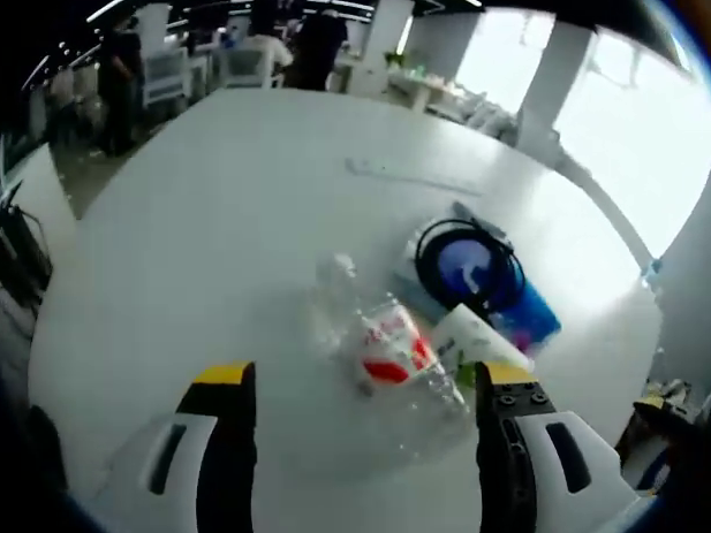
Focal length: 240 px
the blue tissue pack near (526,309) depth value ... 216 mm
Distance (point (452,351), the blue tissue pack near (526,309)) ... 134 mm
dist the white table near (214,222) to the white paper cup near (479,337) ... 283 mm
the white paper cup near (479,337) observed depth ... 155 mm
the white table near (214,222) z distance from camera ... 242 mm
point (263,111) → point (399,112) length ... 478 mm
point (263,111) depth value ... 498 mm
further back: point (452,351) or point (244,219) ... point (244,219)
